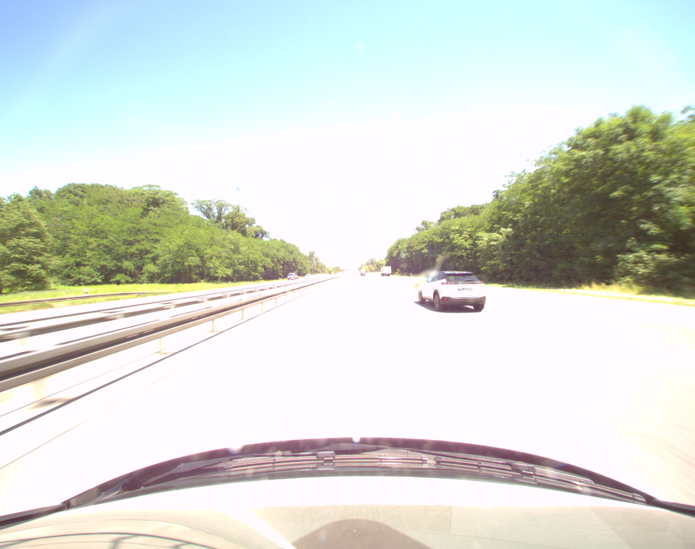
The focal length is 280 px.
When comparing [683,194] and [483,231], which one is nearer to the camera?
[683,194]

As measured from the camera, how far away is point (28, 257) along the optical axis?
3922cm

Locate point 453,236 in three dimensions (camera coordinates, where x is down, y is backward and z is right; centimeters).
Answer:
(-747, -5448, 2097)

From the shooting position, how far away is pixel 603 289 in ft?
61.2

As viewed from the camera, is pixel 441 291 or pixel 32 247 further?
pixel 32 247

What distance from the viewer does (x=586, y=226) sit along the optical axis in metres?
20.8

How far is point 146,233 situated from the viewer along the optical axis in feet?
221

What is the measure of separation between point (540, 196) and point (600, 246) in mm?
10698

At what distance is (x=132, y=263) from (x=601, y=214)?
3128 inches

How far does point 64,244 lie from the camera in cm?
6180

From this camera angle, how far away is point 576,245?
857 inches

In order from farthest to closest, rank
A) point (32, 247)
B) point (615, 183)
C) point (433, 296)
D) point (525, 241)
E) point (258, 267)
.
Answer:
point (258, 267), point (32, 247), point (525, 241), point (615, 183), point (433, 296)

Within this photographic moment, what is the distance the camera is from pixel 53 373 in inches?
123

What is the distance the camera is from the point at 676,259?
17.9 metres

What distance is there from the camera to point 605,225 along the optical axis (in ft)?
65.6

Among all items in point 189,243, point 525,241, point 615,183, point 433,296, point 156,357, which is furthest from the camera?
point 189,243

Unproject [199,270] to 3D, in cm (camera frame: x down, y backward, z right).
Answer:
(-103, -6417, -3431)

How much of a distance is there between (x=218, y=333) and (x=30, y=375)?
449 centimetres

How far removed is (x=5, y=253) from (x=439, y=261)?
68.8m

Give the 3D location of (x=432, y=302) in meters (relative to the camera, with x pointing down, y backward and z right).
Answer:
(1.17, -11.60, 3.56)

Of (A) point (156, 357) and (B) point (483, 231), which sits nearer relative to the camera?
(A) point (156, 357)

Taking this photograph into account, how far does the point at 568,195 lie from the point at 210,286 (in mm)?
54416

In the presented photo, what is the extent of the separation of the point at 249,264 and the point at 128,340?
243 ft
